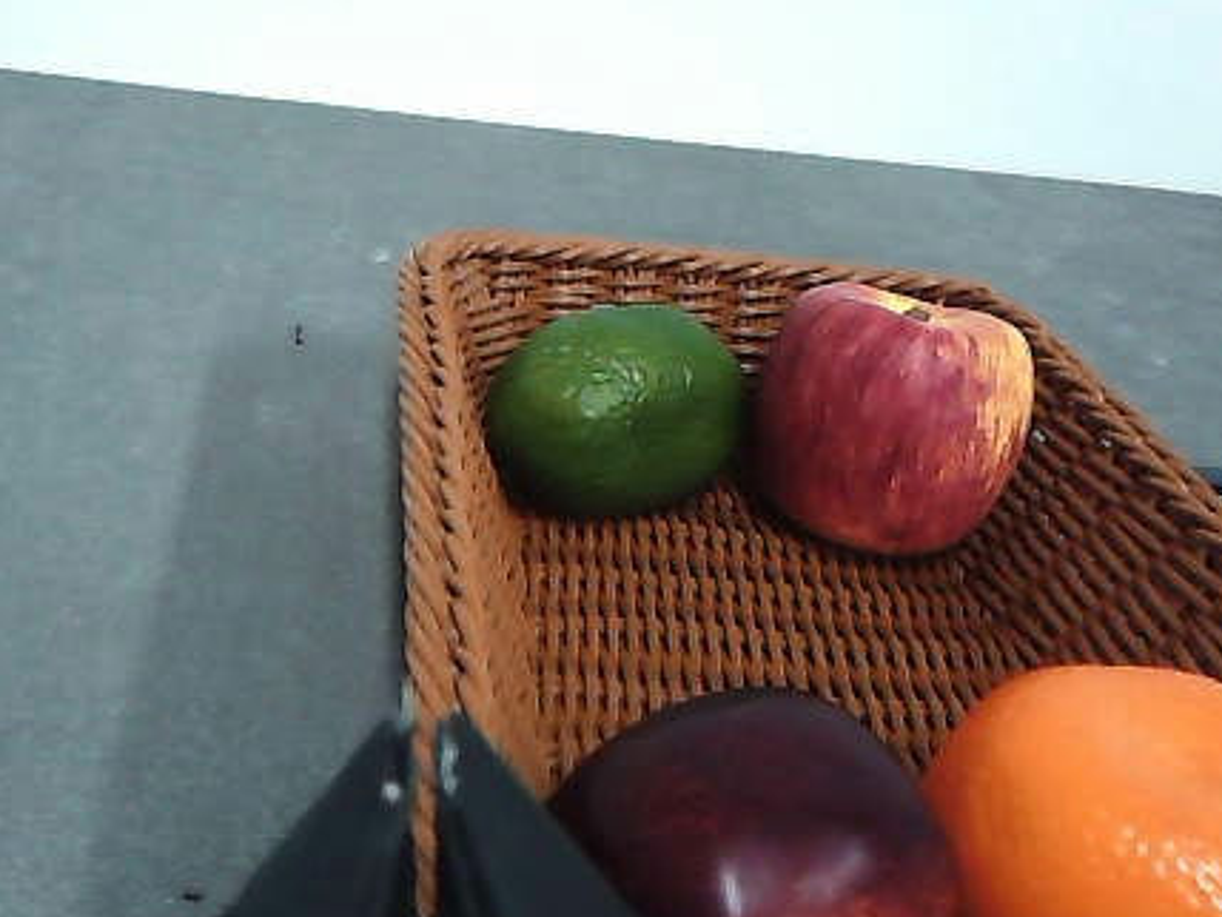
What's the grasp width for the green fruit at column 616, row 405?
A: 0.071m
B: 0.033m
A: 0.071m
How far is the brown woven wicker basket at column 554, row 630 from me, looking through this camera?
A: 1.009m
B: 0.325m
C: 0.184m
D: 0.572m
B: 0.325m
At what distance from the camera does the green fruit at column 616, row 405 appear?
A: 0.137m
B: 0.340m
C: 0.216m
D: 0.087m
B: 0.340m
